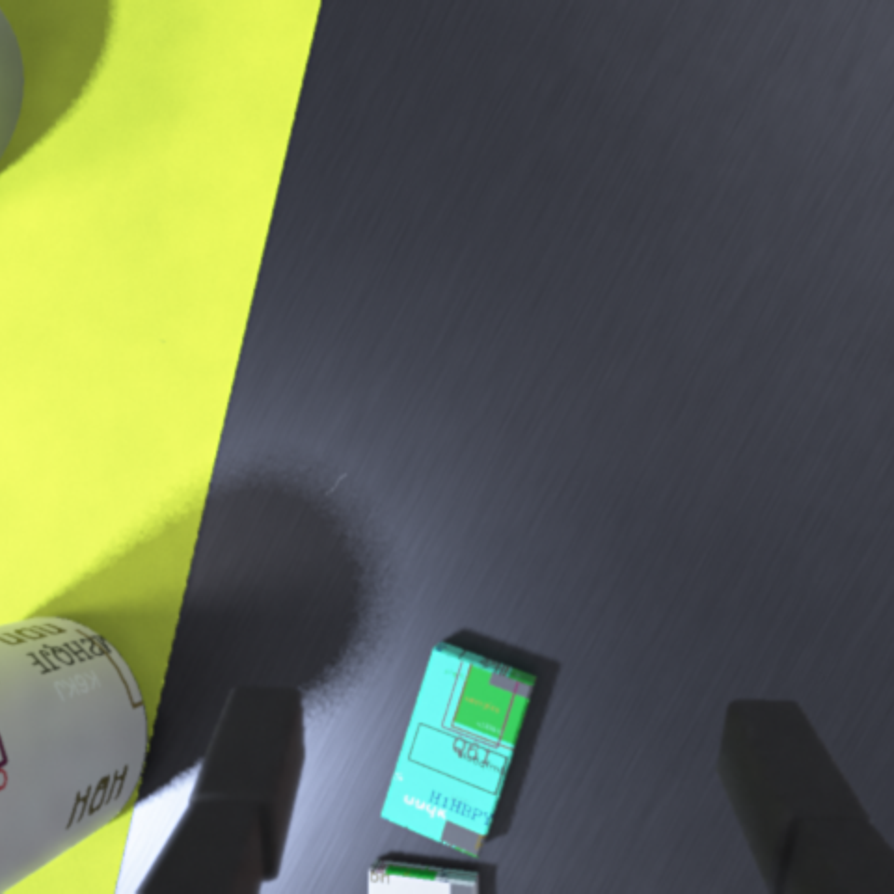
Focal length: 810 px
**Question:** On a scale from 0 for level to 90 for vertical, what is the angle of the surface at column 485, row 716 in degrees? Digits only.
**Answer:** 0

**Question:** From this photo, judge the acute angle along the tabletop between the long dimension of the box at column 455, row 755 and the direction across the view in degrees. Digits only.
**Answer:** 72

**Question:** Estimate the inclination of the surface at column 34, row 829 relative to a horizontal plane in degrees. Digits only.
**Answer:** 90

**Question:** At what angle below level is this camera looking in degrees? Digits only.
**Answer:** 79

